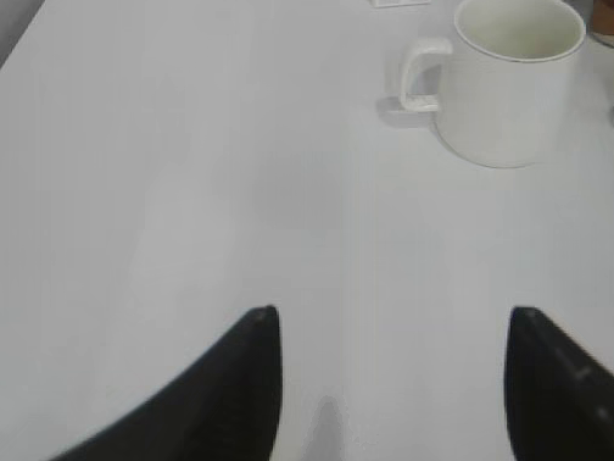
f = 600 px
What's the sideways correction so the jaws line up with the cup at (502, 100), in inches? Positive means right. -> 2.8
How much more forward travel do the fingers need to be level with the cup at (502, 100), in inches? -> 10.5
